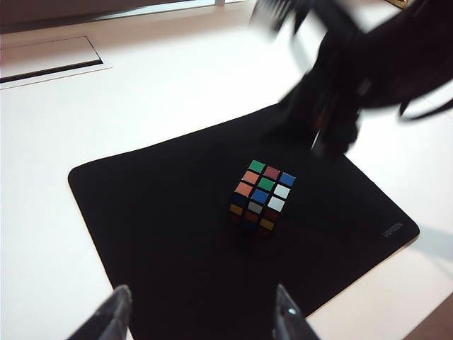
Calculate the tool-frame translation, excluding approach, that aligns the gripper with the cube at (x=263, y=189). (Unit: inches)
Right: 1.6 in, down: 4.4 in.

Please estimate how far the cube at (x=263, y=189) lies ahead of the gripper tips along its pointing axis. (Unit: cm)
~23.7 cm.

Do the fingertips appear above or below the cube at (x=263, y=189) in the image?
Below.

